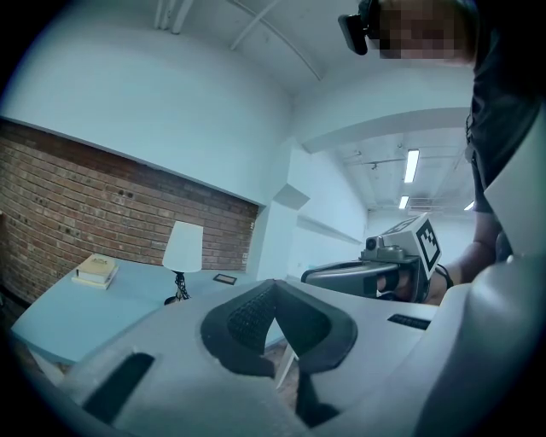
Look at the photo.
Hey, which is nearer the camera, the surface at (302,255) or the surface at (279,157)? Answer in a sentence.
The nearer to the camera, of the surface at (302,255) and the surface at (279,157), is the surface at (279,157).
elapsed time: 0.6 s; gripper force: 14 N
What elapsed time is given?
The elapsed time given is 0.6 s.
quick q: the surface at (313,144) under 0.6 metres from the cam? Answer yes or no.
No.
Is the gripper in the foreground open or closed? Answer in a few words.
Partly open
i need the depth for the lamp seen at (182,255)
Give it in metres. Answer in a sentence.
The camera sees the lamp seen at (182,255) at a depth of 0.41 metres.
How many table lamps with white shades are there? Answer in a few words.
Just one
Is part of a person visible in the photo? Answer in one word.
Yes
